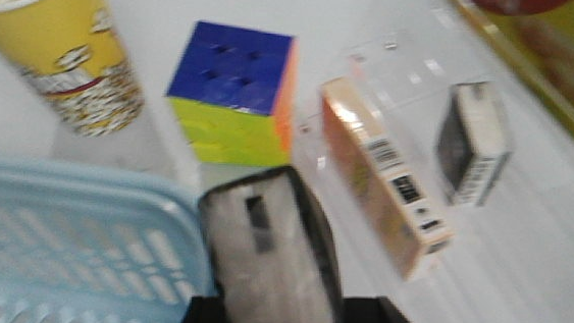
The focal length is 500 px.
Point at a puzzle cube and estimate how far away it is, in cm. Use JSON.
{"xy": [232, 87], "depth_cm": 39.9}
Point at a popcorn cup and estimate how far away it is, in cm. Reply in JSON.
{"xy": [44, 17], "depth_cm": 34.8}
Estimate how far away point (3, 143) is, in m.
0.49
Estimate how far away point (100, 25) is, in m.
0.40
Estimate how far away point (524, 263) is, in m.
0.42
